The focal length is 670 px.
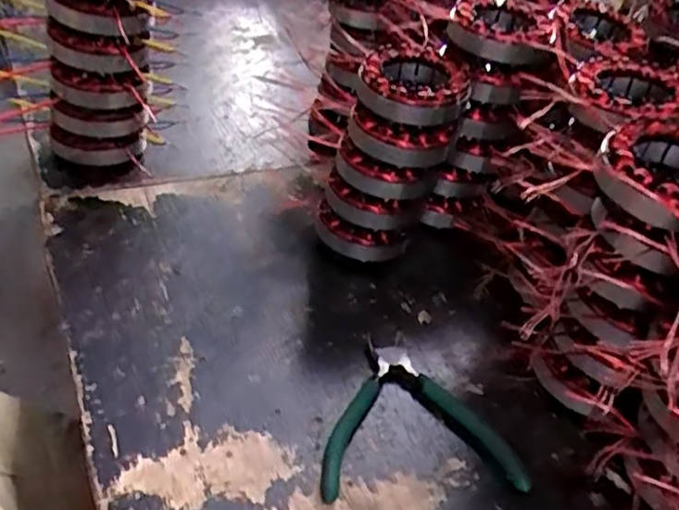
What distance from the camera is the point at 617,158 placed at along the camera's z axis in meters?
0.403

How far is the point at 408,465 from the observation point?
1.434 feet

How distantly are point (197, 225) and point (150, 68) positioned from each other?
0.547ft

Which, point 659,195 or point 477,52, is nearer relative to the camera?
point 659,195

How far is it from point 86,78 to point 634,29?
494 millimetres

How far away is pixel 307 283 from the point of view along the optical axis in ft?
1.840

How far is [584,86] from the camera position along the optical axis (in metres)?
0.471

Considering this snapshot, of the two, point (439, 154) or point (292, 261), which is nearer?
point (439, 154)

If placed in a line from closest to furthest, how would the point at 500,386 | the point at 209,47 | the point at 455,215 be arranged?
the point at 500,386 < the point at 455,215 < the point at 209,47

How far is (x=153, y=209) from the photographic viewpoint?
0.608 m

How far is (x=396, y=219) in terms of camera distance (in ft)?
1.865

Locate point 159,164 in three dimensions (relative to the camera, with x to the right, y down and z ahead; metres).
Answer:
(-0.179, -0.090, 0.671)

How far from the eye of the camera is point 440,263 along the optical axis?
0.602m

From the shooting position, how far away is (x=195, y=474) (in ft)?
1.332

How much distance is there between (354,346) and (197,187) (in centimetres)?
24.5

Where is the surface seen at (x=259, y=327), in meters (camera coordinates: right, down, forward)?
(-0.061, 0.056, 0.515)

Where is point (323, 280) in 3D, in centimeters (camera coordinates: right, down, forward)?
(-1.3, 2.1, 56.8)

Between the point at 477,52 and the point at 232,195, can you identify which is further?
the point at 232,195

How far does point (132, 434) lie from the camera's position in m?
0.419

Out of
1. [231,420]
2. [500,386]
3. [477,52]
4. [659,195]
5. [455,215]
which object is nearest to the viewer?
[659,195]

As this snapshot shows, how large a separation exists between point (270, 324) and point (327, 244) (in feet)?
0.337

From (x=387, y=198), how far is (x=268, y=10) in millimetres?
611

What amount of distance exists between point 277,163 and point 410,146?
21.4 centimetres
